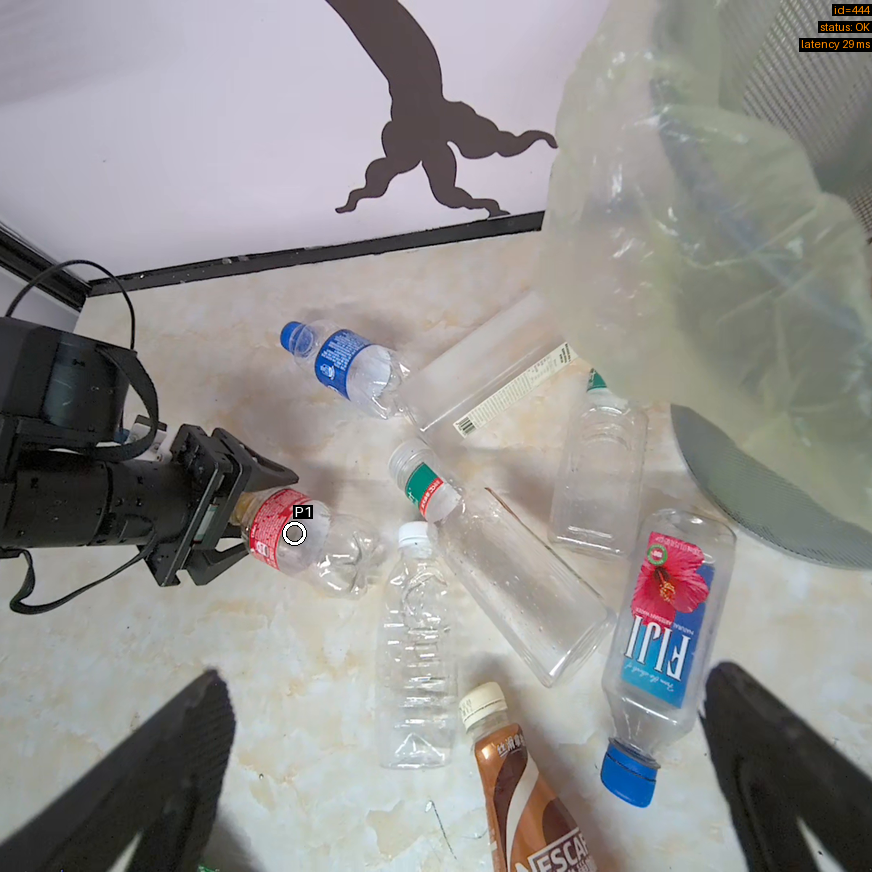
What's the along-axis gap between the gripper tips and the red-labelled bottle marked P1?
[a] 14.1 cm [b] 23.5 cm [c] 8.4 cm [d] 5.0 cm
b
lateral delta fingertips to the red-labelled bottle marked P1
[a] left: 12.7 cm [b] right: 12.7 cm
a
